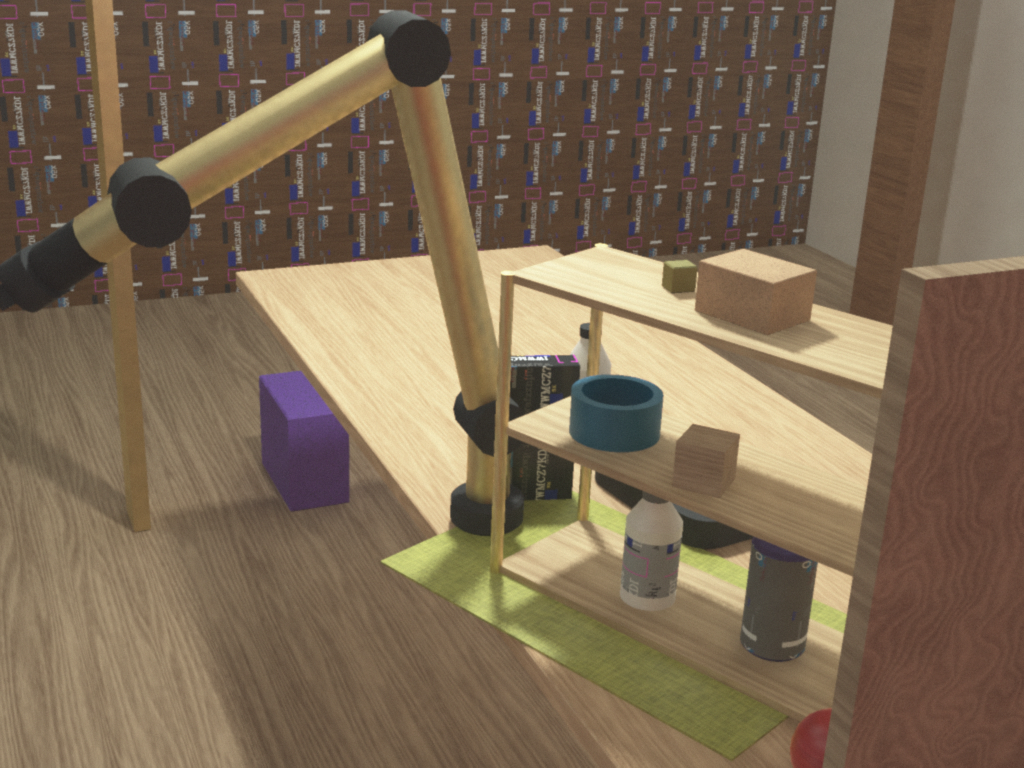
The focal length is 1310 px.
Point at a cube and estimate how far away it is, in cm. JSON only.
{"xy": [705, 460], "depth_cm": 126.2}
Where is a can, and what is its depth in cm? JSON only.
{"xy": [777, 602], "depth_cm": 128.5}
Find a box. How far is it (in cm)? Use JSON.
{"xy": [755, 291], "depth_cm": 119.7}
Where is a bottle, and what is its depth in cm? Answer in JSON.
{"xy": [651, 554], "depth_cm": 136.8}
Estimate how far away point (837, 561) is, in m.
1.164
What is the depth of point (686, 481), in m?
1.278
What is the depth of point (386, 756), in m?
2.210
